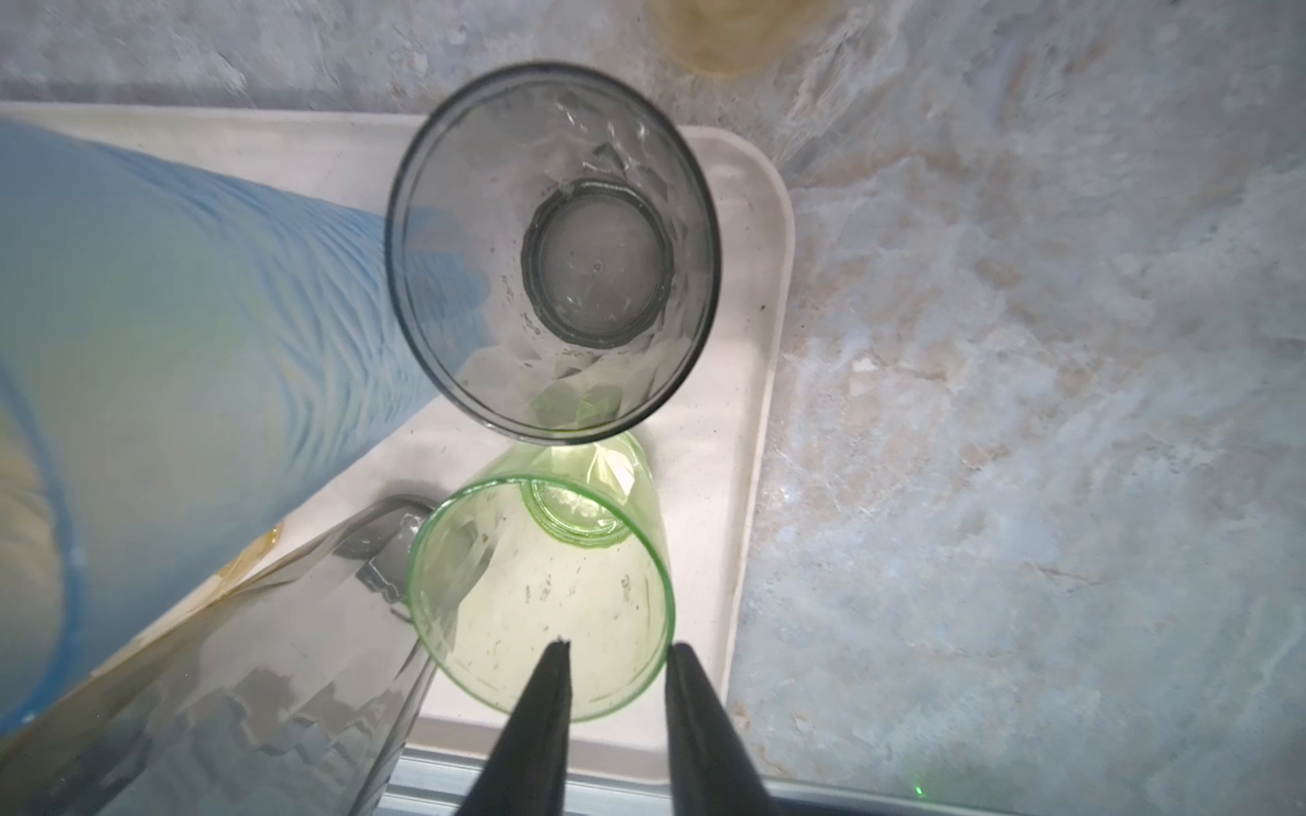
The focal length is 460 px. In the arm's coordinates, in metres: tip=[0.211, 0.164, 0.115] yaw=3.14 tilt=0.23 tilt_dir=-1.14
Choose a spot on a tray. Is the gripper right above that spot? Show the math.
Tray: pixel (328, 157)
Where the gripper would land: (652, 473)
Offset right in the image ≈ -0.123 m
Offset up in the image ≈ 0.115 m
Image right, in the arm's axes = (cos(yaw), sin(yaw)) = (cos(3.14), sin(3.14)) = (-1.000, 0.002)
Image up, in the arm's axes = (-sin(yaw), cos(yaw)) = (-0.002, -1.000)
Move = offset right * image right + offset up * image up = -0.123 * (-1.000, 0.002) + 0.115 * (-0.002, -1.000) = (0.123, -0.115) m
Target = tip + move = (0.211, 0.164) + (0.123, -0.115) = (0.334, 0.049) m
Length of the move = sqrt(0.123^2 + (-0.115)^2) = 0.168 m
Lined up (within 0.02 m)? 0.168 >= 0.02, so no
